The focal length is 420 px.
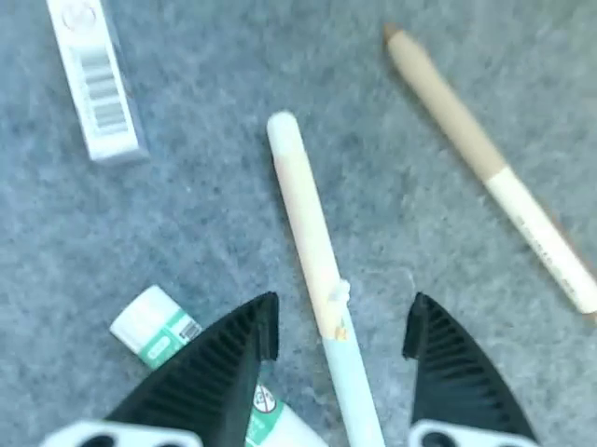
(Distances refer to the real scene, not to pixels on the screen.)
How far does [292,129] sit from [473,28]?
0.260 ft

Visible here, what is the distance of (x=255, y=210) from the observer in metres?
0.145

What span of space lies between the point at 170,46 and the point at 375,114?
7.5 cm

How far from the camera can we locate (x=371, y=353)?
148mm

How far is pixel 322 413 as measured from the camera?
145mm

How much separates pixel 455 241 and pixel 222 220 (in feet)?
0.274

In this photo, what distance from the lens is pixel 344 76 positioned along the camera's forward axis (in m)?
0.150

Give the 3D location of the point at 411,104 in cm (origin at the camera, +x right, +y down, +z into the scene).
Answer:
(3.7, -4.3, 15.3)

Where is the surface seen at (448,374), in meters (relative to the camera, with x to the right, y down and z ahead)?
(0.030, 0.033, 0.091)

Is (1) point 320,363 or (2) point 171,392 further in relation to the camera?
(1) point 320,363

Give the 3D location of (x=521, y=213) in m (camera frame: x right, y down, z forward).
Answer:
(0.074, -0.004, 0.148)

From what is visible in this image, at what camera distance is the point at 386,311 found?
149mm

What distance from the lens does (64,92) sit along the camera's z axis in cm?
13.9

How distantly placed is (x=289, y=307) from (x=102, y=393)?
66 millimetres

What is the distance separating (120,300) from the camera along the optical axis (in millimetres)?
138

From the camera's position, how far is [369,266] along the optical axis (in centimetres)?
14.9

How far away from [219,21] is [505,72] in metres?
0.105

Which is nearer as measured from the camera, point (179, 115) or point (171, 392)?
point (171, 392)

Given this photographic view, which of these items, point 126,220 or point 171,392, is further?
point 126,220

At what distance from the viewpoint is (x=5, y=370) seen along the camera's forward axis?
0.134 metres

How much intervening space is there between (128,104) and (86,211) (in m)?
0.038
